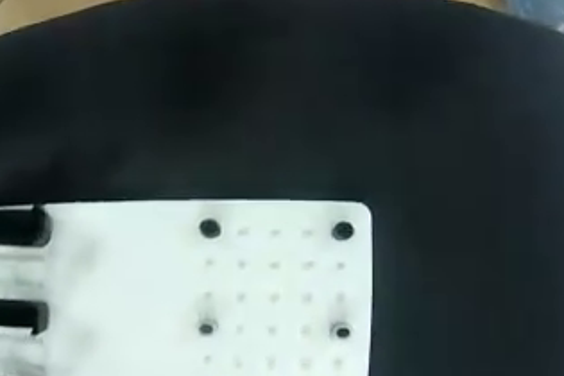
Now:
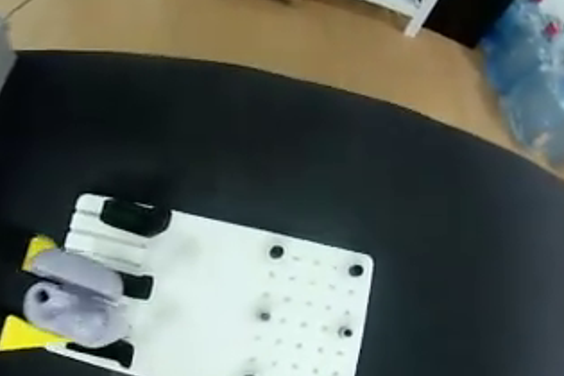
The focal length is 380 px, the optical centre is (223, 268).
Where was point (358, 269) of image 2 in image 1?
[347, 228]
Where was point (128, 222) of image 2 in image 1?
[14, 234]
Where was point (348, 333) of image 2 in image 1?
[344, 332]
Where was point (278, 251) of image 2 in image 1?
[212, 227]
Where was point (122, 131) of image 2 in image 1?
[9, 122]
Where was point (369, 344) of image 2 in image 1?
[380, 335]
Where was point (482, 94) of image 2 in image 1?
out of view
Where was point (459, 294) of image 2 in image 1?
[511, 236]
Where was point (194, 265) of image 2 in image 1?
[96, 273]
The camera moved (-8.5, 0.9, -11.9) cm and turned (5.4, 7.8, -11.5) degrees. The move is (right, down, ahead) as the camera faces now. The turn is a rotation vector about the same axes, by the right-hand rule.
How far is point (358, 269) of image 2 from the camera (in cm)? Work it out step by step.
Same point in image 1: (347, 228)
Lens distortion: too large to triangulate
Depth ≈ 34.4 cm
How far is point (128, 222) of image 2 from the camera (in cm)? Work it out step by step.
Same point in image 1: (14, 234)
Lens distortion: too large to triangulate
Depth ≈ 32.6 cm
